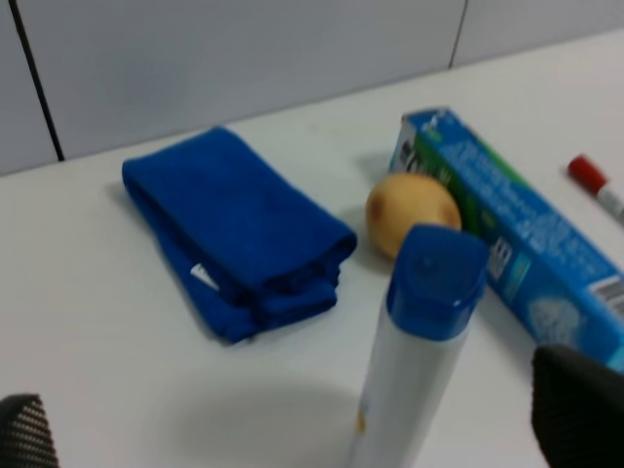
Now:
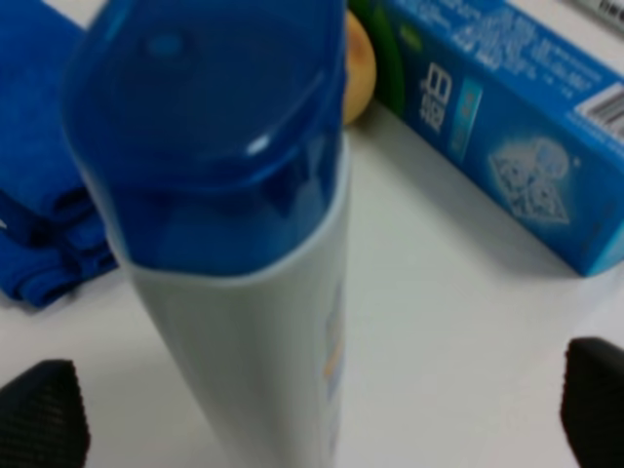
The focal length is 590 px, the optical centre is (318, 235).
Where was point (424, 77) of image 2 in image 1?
[493, 244]
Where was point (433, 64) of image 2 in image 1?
[501, 237]
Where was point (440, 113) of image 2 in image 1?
[500, 269]
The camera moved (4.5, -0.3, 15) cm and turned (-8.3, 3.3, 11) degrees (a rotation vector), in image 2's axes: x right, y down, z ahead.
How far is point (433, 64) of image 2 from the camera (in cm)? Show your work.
In image 1: (501, 237)
Lens distortion: small
With the camera's turn undone = (501, 237) rotated by (8.3, -3.3, -11) degrees = (456, 120)
Shift in y = 120 - 64 = 56 px
Pixels from centre = 120 - 235 = -115 px
Depth = (focal length · move down - pixels from centre · move ahead) / shift = (590 · (-0.3) - (-115) · 15) / 56 = (-177 - (-1725)) / 56 = 1548 / 56 = 27.6 cm
